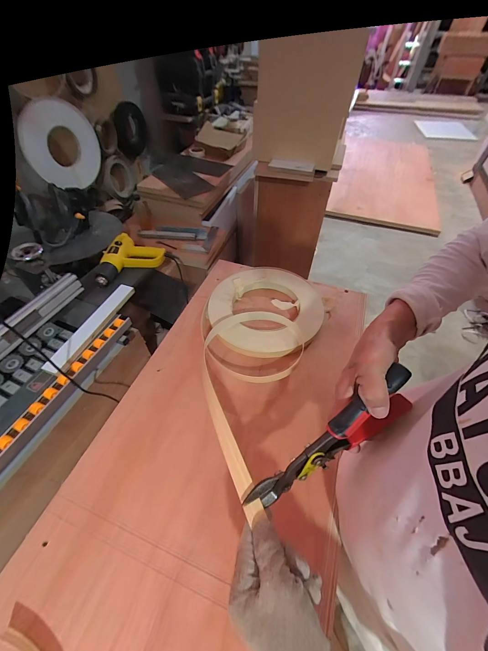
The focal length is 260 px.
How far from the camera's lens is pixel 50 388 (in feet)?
2.342

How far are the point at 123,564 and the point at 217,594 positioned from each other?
0.126 meters

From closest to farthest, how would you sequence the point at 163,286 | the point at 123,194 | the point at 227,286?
1. the point at 227,286
2. the point at 163,286
3. the point at 123,194

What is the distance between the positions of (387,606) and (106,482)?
377 millimetres

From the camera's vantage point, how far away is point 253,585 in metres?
0.239

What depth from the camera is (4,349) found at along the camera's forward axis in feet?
2.181

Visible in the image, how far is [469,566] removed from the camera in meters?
0.186

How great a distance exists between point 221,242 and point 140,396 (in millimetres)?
1062

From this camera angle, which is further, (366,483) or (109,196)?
(109,196)

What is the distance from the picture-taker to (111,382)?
96.1cm

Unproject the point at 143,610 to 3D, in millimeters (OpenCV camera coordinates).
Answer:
(-120, 342, 311)

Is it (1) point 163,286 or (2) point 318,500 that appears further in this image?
(1) point 163,286

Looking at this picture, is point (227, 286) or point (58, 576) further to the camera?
point (227, 286)

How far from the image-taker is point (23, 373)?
728 mm

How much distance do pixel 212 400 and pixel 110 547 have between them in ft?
0.754

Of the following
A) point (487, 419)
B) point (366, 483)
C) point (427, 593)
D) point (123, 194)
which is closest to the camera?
point (487, 419)

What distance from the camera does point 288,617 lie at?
21.4cm

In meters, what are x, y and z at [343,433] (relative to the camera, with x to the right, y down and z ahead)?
(0.111, 0.119, 0.288)

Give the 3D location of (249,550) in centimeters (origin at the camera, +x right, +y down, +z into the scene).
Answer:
(0.6, 23.0, 26.5)

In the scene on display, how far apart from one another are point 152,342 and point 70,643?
107.5cm

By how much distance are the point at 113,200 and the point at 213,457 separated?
1574mm

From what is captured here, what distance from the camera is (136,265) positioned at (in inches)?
40.19

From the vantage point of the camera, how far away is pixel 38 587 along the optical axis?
323 mm
